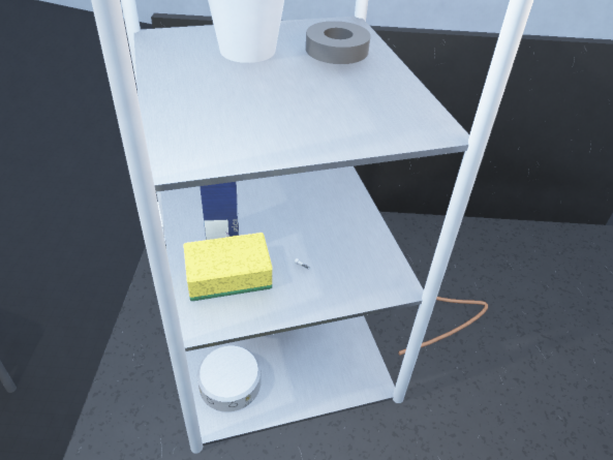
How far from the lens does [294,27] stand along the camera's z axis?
0.61m

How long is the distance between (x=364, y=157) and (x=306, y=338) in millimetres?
434

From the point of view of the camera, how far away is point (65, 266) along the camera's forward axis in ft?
6.96

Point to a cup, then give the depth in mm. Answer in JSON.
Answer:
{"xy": [246, 8], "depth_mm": 486}

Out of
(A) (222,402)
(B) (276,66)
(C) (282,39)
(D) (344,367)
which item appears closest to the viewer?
(B) (276,66)

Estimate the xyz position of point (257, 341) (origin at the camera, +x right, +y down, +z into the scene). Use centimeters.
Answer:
(-7.2, 16.5, 78.2)

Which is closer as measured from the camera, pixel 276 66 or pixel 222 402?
pixel 276 66

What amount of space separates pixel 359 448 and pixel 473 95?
655 mm

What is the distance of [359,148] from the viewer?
1.408ft

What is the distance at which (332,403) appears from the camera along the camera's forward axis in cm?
71.6

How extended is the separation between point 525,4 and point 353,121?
0.538 ft

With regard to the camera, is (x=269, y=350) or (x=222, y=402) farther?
(x=269, y=350)

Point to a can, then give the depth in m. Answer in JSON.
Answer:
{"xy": [228, 378], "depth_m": 0.697}

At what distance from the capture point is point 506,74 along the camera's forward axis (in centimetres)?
39.1

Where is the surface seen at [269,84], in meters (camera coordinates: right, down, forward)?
(-0.036, -0.143, 0.503)

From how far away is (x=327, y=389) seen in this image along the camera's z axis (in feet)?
2.40

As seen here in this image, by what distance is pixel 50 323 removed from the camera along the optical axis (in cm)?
192.1

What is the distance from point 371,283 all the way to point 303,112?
0.744 feet

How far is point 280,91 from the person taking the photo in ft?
1.62

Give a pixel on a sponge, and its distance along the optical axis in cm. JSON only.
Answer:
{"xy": [227, 267], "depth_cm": 56.1}
